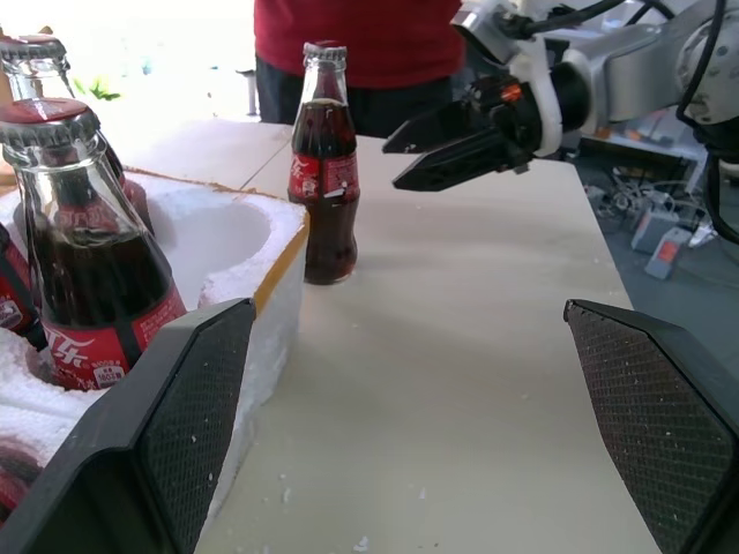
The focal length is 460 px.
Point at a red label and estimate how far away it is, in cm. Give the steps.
Pixel: (340, 179)
Endpoints: (290, 176), (357, 176)
Apparent span = 357 - 290 = 67 px
Real span: about 5.0 cm
Distance = focal length * real span / apparent span = 460 * 5.0 / 67 = 34.3 cm
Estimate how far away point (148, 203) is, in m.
0.272
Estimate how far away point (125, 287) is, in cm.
16.6
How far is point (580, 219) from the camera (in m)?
0.507
